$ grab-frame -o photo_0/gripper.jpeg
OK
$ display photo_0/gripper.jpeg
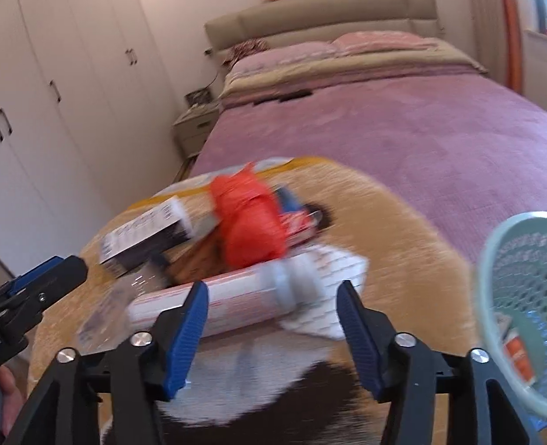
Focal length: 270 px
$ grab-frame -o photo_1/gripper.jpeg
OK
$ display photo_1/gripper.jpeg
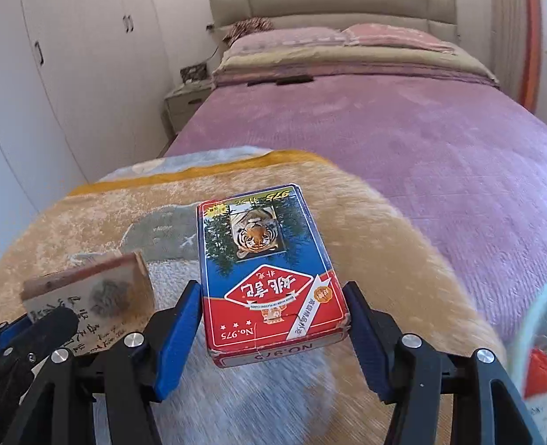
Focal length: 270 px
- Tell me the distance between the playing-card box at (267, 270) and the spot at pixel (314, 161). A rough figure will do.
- 18 centimeters
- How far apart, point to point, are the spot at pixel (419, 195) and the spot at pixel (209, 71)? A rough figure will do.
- 202 centimeters
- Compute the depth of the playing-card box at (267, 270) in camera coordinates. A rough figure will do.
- 12 centimeters
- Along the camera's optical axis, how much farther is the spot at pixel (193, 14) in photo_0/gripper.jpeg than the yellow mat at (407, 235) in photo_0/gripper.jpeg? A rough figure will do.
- 141 centimeters
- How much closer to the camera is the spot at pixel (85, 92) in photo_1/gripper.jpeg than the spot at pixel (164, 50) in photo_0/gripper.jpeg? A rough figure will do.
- 81 centimeters
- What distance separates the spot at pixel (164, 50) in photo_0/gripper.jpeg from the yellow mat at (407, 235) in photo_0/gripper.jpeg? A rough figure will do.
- 243 centimeters
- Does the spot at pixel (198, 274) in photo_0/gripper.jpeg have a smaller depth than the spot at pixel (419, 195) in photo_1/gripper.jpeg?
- yep
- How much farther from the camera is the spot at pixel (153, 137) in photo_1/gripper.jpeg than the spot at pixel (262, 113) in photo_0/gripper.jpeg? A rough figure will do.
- 51 centimeters
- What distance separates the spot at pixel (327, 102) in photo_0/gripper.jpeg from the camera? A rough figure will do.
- 116 centimeters
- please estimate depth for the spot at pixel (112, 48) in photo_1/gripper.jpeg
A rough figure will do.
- 117 centimeters
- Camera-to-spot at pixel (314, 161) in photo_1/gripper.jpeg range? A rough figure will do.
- 27 centimeters
